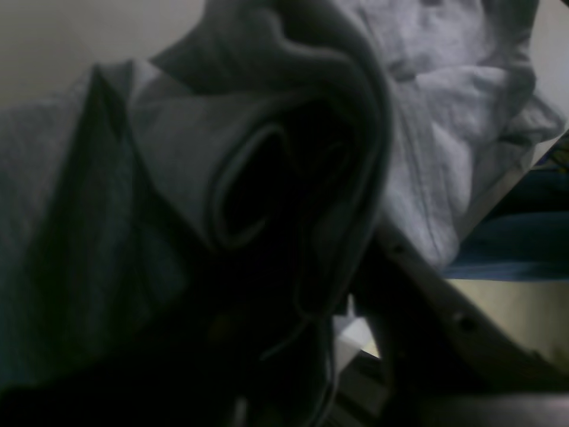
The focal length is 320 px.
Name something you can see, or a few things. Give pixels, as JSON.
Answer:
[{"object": "T-shirt", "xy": [275, 178]}]

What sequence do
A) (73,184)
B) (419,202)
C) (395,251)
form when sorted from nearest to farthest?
1. (395,251)
2. (73,184)
3. (419,202)

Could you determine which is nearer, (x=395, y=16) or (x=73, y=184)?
(x=73, y=184)

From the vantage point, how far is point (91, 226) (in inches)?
4.72

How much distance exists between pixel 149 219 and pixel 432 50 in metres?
0.193

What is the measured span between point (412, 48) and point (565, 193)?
0.771 meters

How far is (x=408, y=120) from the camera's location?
0.599ft

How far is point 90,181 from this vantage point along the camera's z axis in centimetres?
12.0

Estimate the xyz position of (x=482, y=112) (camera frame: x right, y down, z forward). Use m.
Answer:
(0.138, -0.071, 0.209)

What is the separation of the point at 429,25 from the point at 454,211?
0.404ft

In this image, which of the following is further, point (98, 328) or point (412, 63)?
point (412, 63)

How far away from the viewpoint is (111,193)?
0.121 meters

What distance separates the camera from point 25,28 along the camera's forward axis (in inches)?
5.08

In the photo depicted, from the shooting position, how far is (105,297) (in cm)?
12.2

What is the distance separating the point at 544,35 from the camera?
0.981 ft

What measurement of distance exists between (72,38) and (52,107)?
0.114ft

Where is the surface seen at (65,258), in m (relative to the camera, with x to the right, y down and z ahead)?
(-0.072, 0.015, 0.118)

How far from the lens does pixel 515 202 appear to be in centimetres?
79.8
